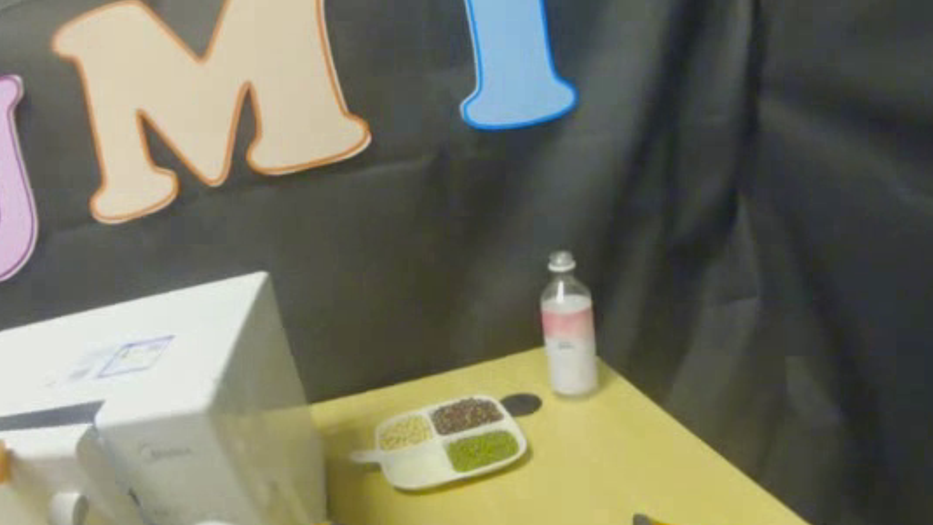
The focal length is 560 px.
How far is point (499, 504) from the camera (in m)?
0.47
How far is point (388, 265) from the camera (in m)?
0.68
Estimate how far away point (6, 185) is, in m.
0.50
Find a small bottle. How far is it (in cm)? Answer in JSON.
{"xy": [567, 300], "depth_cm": 58.5}
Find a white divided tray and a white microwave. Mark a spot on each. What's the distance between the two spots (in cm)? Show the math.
White divided tray: at (435, 440), depth ≈ 57.5 cm
White microwave: at (140, 396), depth ≈ 26.6 cm
Difference across the image ≈ 17.8 cm
Depth difference = 57.5 − 26.6 = 30.9 cm
Total distance = √(difference across the image² + depth difference²) = √(17.8² + 30.9²) = 35.7 cm
